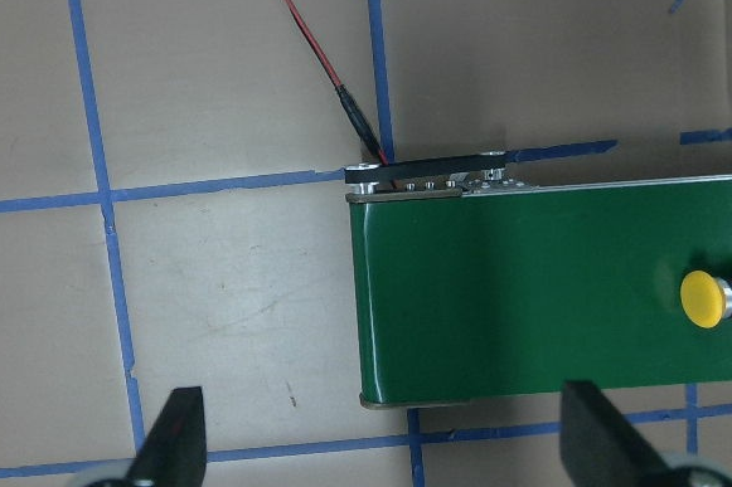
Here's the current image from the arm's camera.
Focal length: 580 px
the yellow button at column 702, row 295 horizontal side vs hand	right
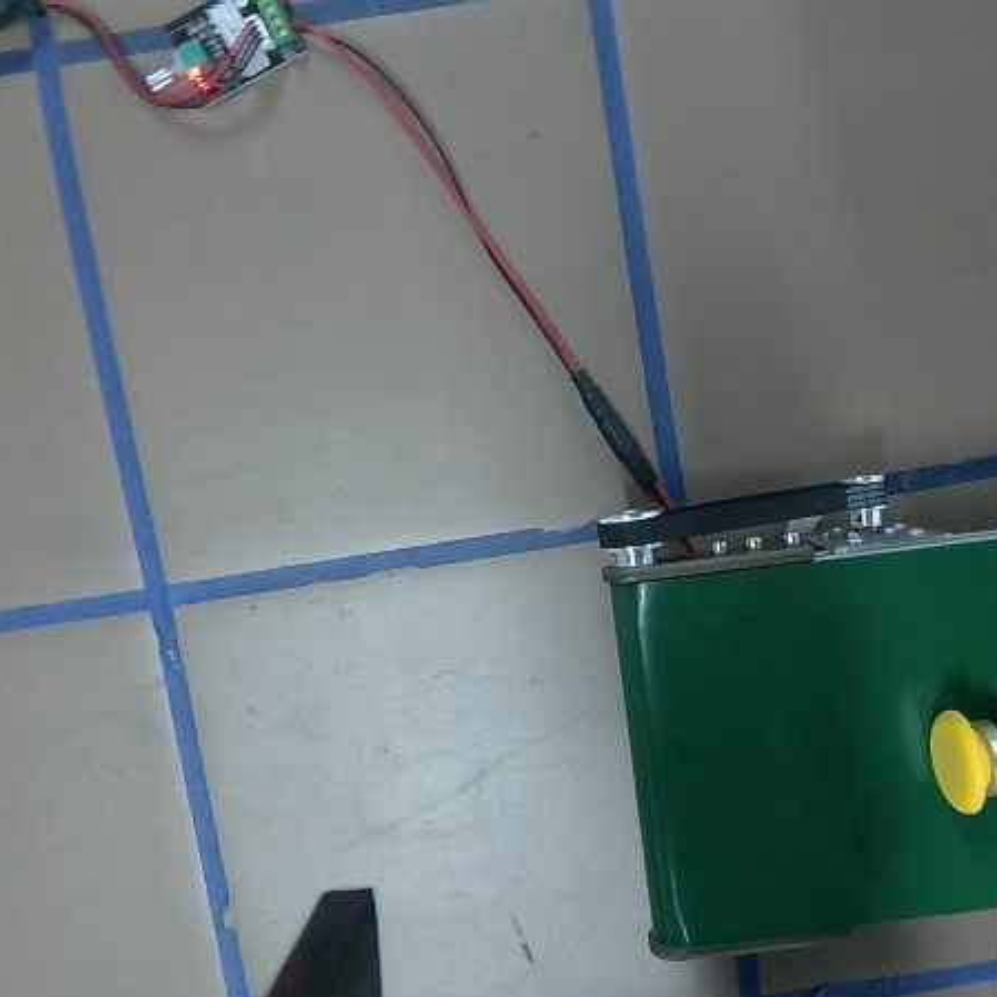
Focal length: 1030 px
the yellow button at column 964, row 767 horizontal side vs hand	right
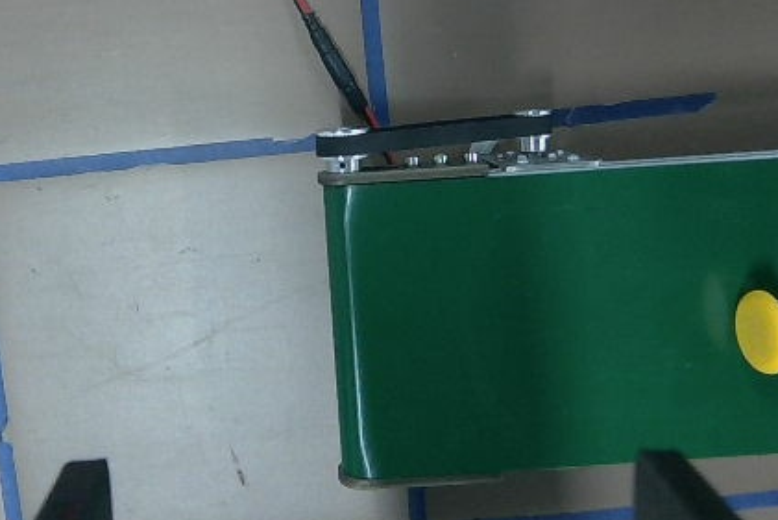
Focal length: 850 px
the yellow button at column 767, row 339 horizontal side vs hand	right
